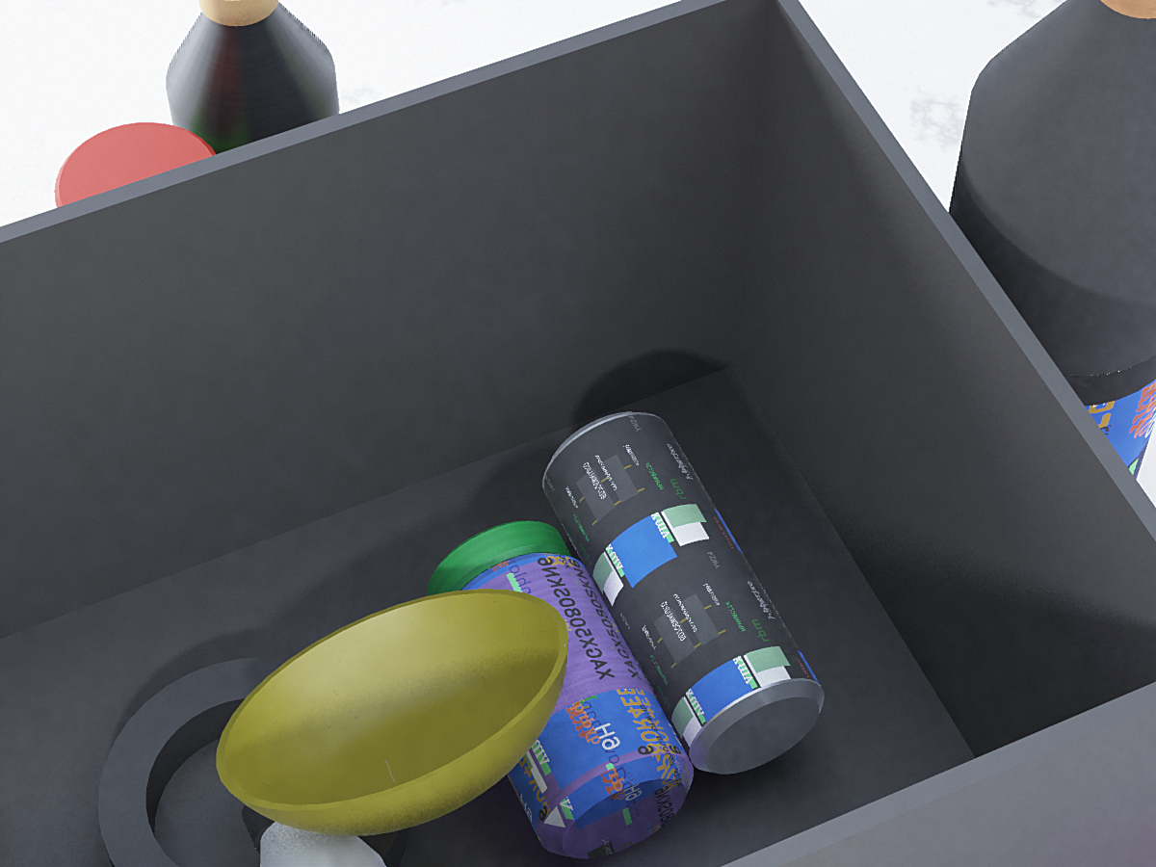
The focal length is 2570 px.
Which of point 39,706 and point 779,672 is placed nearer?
point 779,672

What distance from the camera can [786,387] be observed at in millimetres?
1003

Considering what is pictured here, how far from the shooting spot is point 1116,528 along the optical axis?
0.769 m

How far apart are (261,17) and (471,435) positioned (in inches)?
7.31

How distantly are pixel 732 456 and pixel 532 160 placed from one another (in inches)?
7.35

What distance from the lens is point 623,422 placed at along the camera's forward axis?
950mm

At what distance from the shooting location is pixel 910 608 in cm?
95.9

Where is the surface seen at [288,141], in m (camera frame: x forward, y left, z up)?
(0.835, 0.094, 0.095)

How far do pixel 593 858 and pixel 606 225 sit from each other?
0.230 meters

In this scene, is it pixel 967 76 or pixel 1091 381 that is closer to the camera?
pixel 1091 381

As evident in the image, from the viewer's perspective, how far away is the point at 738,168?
94.9 centimetres

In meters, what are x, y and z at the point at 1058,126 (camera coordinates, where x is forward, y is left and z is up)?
(0.791, -0.148, 0.095)

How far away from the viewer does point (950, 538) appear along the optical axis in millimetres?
897

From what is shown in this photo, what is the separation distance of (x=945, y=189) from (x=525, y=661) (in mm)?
343

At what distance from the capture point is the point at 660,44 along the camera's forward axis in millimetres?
875

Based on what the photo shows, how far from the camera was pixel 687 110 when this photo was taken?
0.909 metres

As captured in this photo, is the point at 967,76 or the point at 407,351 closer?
the point at 407,351

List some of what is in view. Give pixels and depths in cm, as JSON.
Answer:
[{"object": "jar", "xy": [601, 713], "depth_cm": 89.2}]
